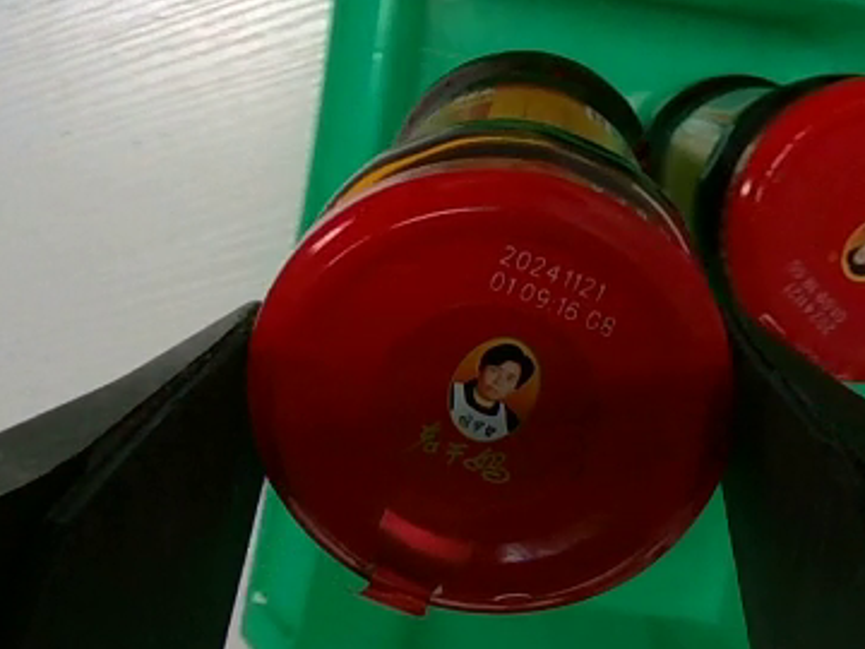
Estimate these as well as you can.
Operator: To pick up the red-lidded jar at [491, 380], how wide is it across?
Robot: ~63 mm
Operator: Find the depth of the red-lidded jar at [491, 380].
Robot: ~123 mm
